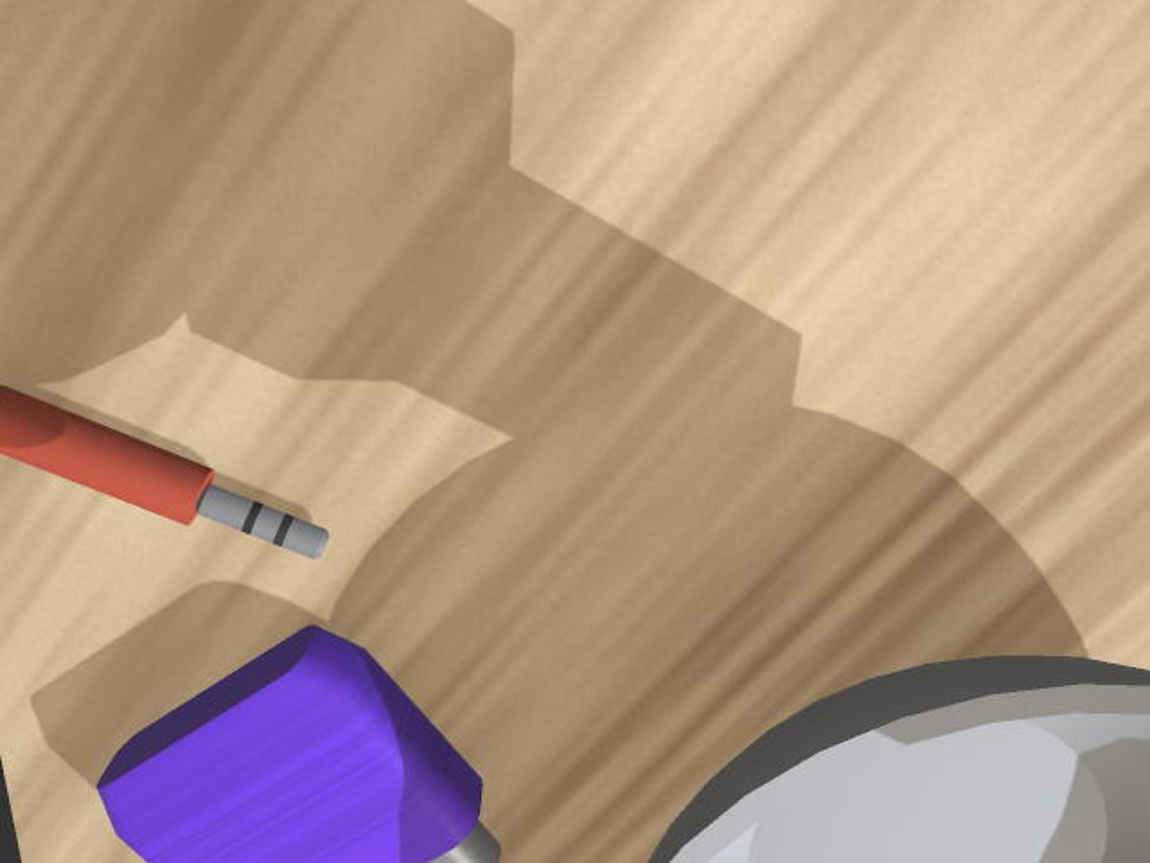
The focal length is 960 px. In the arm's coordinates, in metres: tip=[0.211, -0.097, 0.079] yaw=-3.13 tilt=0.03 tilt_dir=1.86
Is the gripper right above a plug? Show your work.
Plug: at (297, 770)
Where the gripper would land: (604, 581)
Gap right in the image ≈ -0.034 m
Gap up in the image ≈ -0.019 m
Image right, in the arm's axes = (cos(yaw), sin(yaw)) = (cos(-3.13), sin(-3.13)) = (-1.000, -0.012)
Image up, in the arm's axes = (-sin(yaw), cos(yaw)) = (0.012, -1.000)
Move = gap right · image right + gap up · image up = -0.034 · (-1.000, -0.012) + (-0.019) · (0.012, -1.000) = (0.034, 0.019) m
New position = tip + move = (0.211, -0.097) + (0.034, 0.019) = (0.245, -0.078) m
Length of the move = √(0.034² + 0.019²) = 0.039 m
Lined up (within 0.02 m)? 0.039 ≥ 0.02, so no
